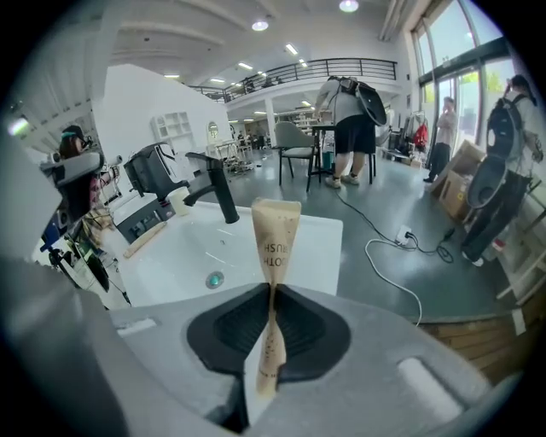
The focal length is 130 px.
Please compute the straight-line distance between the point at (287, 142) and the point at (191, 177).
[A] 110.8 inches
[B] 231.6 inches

A

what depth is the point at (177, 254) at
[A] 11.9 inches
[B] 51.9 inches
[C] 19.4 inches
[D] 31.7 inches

A

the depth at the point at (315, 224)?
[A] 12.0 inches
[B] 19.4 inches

A

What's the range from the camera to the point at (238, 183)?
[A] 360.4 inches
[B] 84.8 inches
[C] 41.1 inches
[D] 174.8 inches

B

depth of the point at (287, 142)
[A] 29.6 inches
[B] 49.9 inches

B

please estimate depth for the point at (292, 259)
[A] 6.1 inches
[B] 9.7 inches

B

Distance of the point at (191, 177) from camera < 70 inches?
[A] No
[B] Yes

A

